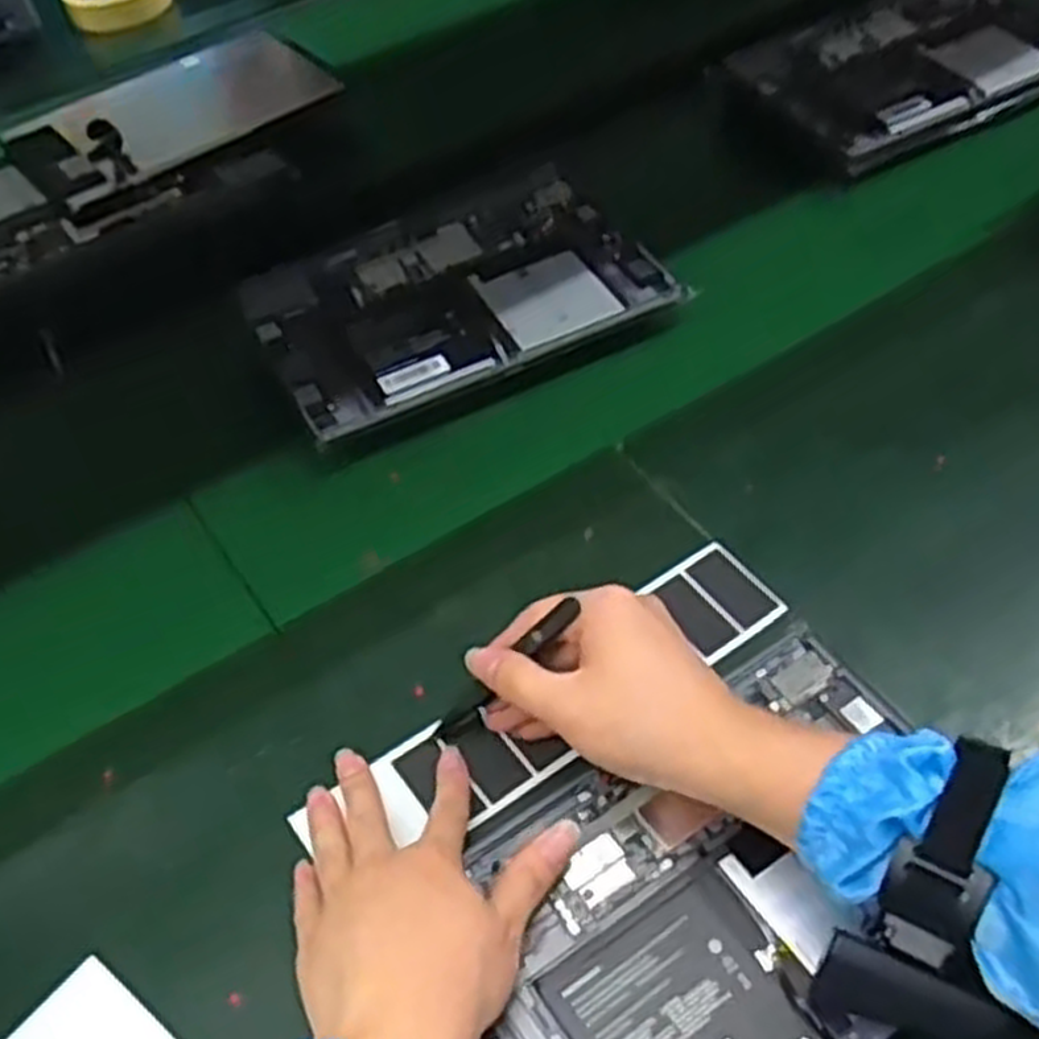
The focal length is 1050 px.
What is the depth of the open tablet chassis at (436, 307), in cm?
68.1
